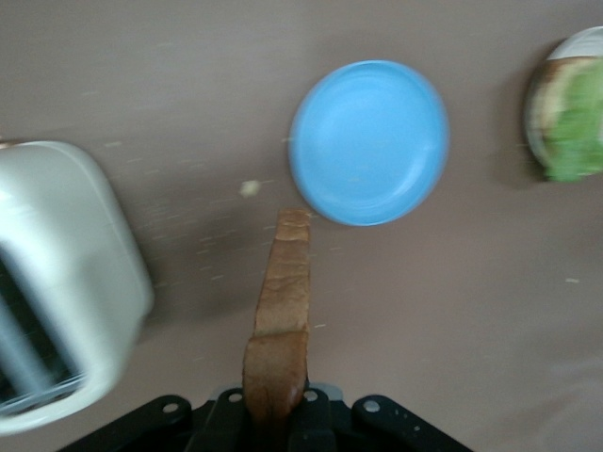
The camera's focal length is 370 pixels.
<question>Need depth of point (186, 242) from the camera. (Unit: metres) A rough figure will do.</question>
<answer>Point (186, 242) sits 0.45 m from the camera.</answer>
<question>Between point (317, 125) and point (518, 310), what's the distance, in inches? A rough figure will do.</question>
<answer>The Euclidean distance from point (317, 125) to point (518, 310) measures 19 in.</answer>
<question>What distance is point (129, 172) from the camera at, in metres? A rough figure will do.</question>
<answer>From where the picture was taken, point (129, 172) is about 0.41 m away.</answer>
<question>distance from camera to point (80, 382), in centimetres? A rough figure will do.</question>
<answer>Relative to the camera, point (80, 382) sits at a depth of 30 cm.</answer>
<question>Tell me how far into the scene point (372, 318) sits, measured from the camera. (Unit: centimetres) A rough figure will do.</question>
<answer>The distance from the camera to point (372, 318) is 55 cm.</answer>
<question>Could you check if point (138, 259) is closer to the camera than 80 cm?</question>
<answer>yes</answer>
